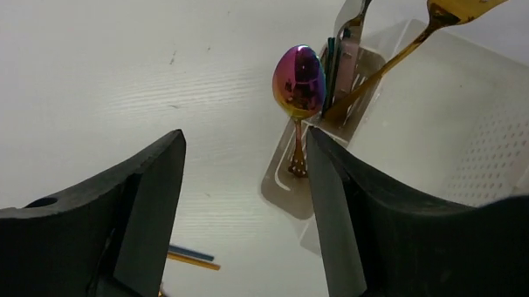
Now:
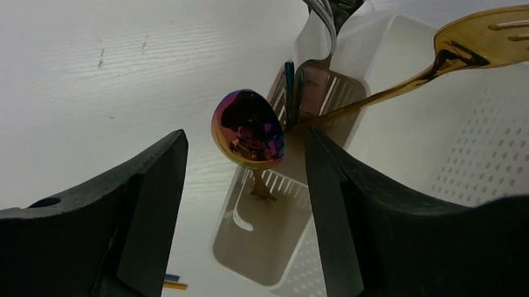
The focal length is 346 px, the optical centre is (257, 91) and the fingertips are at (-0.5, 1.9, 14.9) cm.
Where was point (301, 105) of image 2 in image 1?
[336, 84]
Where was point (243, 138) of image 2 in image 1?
[295, 96]
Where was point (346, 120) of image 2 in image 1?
[367, 96]
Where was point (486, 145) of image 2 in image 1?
[493, 145]
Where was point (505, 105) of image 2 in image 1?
[510, 110]
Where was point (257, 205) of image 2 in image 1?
[292, 178]
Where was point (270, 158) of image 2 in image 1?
[311, 109]
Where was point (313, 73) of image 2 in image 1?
[348, 46]
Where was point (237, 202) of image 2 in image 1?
[278, 165]
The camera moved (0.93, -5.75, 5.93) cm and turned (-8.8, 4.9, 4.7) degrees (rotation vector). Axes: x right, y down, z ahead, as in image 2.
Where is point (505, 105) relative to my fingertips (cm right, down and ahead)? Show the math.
Match in image 1: (510, 110)
Lens distortion: small
Corrected for the turn = (510, 110) rotated by (8.8, -4.9, -4.7) degrees = (467, 38)
Parallax in y = 38 − 105 = -67 px
Pixels from centre = 38 − 91 = -53 px
Depth = (focal length × move down − pixels from centre × move ahead) ÷ parallax = (346 × (-5.75) − (-53) × 5.93) ÷ (-67) = (-1989.5 − (-314.29)) ÷ (-67) = -1675.21 ÷ (-67) = 25.0 cm
Right of the camera ≈ 18.2 cm
Down from the camera ≈ 1.1 cm
Offset = (right, down, depth) − fingertips = (18.2, 1.1, 25.0) − (-0.5, 1.9, 14.9) = (18.7, -0.8, 10.1) cm
Between the fingers? no
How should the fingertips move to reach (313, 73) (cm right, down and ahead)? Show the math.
Match in image 1: (348, 46)
Lens distortion: small
Corrected for the turn = (348, 46) rotated by (8.8, -4.9, -4.7) degrees = (313, -15)
Parallax in y = -15 − 73 = -88 px
Pixels from centre = -15 − 91 = -106 px
Depth = (focal length × move down − pixels from centre × move ahead) ÷ parallax = (346 × (-5.75) − (-106) × 5.93) ÷ (-88) = (-1989.5 − (-628.58)) ÷ (-88) = -1360.92 ÷ (-88) = 15.5 cm
Right of the camera = (x − centre x) × depth ÷ focal length = (313 − 257) × 15.5 ÷ 346 = 2.5 cm
Down from the camera = (y − centre y) × depth ÷ focal length = (73 − 91) × 15.5 ÷ 346 = -0.8 cm
Offset = (right, down, depth) − fingertips = (2.5, -0.8, 15.5) − (-0.5, 1.9, 14.9) = (3.0, -2.7, 0.6) cm
Between the fingers? no
